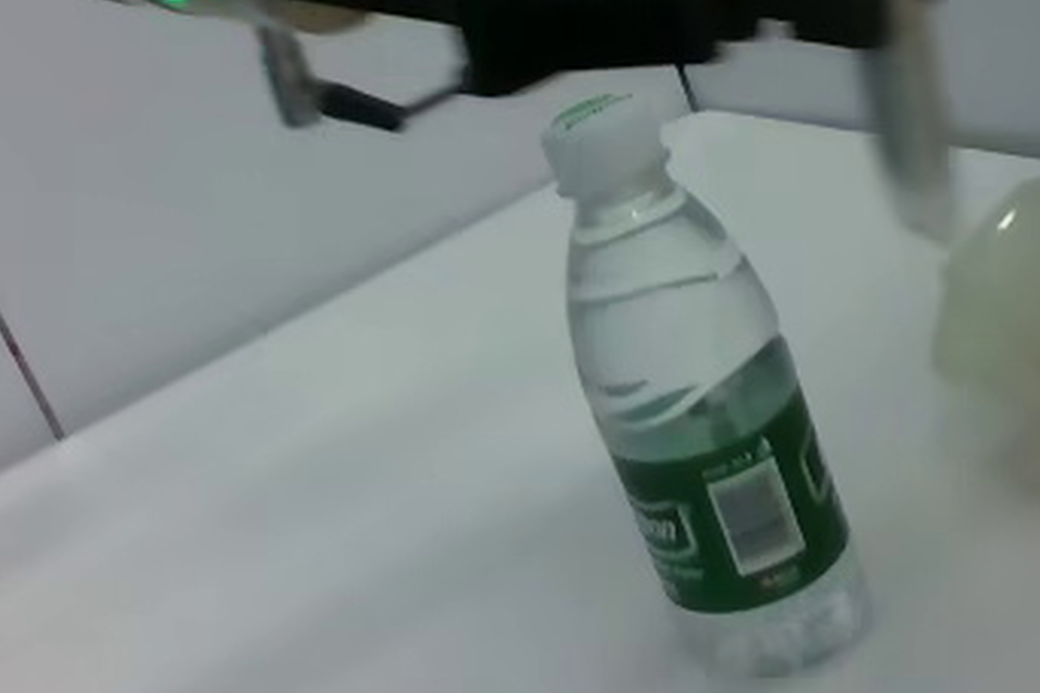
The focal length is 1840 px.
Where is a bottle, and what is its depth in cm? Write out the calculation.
Location: (688, 369)
Edges: (590, 101), (793, 670)
Size in pixels = √((793 − 590)² + (670 − 101)²) = 604 px
Actual size ≈ 17.9 cm
Depth = focal length × actual size / size in pixels = 1840 × 17.9 / 604 = 54.5 cm
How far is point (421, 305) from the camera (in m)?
0.95
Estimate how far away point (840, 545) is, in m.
0.54
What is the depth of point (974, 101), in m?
0.89
